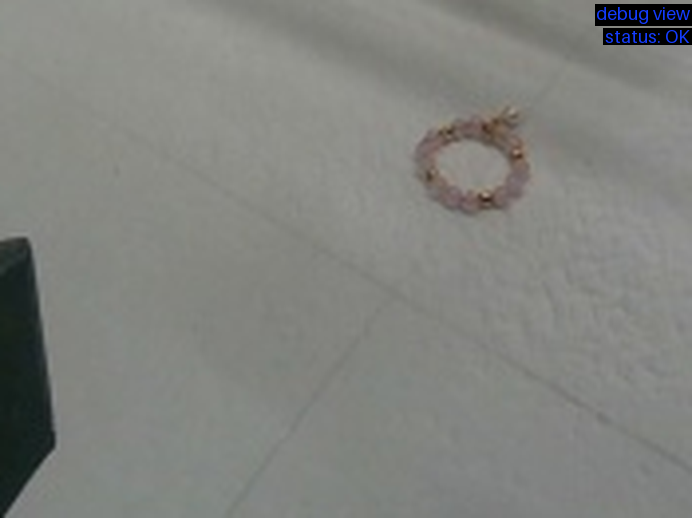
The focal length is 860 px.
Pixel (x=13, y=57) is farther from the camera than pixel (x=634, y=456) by 89 millimeters.
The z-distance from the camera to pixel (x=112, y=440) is 201 millimeters.
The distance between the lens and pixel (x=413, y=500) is 181 millimeters.
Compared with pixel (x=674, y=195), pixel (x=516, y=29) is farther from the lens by 32 millimeters.
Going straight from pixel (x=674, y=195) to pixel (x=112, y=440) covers 142 millimeters.
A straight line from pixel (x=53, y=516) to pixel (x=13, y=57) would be 142 millimeters long.
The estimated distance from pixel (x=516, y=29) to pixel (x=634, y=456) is 118 millimeters.
